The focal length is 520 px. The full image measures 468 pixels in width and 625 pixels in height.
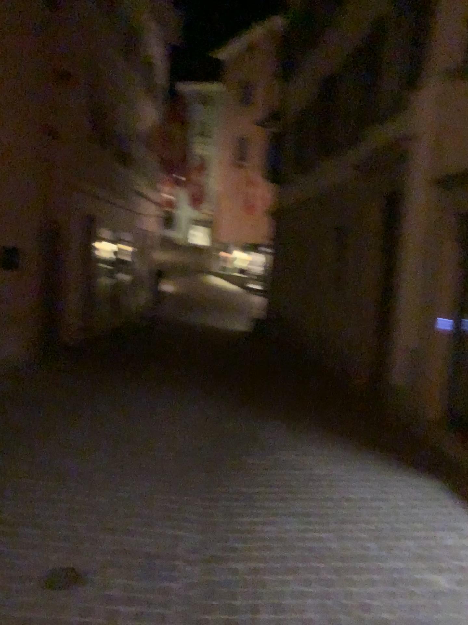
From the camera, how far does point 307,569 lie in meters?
2.79

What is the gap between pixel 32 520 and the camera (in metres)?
3.16

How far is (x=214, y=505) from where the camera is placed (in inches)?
138

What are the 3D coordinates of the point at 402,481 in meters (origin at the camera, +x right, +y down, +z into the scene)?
(1.28, 1.32, 3.94)

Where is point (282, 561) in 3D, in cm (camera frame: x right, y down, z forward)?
(27, 140, 286)

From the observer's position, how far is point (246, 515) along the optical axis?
11.1ft

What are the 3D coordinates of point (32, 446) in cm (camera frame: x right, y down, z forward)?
(-167, 117, 434)

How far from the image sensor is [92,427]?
4902 millimetres

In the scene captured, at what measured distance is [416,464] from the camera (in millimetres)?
4297

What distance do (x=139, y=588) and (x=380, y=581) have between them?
1225 millimetres

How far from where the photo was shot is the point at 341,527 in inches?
127

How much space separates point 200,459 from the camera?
171 inches

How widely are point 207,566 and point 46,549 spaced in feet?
2.91

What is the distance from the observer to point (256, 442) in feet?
15.7
